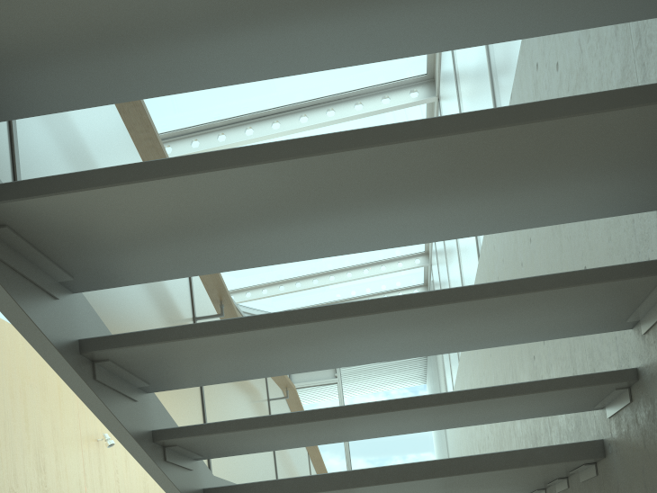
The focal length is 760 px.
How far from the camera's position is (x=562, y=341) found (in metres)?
3.34

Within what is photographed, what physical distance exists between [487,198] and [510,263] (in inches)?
115

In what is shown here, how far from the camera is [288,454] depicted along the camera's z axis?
505cm

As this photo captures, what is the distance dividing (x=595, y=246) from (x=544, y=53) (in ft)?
3.25

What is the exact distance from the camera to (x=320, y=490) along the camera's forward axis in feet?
9.04

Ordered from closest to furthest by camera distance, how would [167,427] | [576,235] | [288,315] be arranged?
[288,315] → [167,427] → [576,235]

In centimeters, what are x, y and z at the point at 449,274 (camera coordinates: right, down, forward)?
(150, 34, 986)

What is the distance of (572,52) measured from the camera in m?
2.93

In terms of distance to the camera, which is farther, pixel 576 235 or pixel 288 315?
pixel 576 235

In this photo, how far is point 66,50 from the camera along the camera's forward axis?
4.92 ft

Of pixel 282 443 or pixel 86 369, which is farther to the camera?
pixel 282 443

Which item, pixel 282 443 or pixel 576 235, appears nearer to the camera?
pixel 282 443

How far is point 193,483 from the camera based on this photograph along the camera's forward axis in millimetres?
2701

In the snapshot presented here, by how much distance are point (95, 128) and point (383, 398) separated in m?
12.6

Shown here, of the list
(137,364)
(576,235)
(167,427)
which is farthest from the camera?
(576,235)

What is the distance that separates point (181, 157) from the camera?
62.6 inches

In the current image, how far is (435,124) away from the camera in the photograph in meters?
1.55

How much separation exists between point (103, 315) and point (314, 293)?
12595 millimetres

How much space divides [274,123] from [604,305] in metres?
7.47

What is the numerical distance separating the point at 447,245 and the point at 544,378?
5946mm

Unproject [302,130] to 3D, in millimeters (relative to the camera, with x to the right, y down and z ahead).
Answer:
(-264, -1158, 9103)

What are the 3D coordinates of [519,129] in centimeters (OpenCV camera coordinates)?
(36, -20, 155)

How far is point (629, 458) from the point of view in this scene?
239 cm
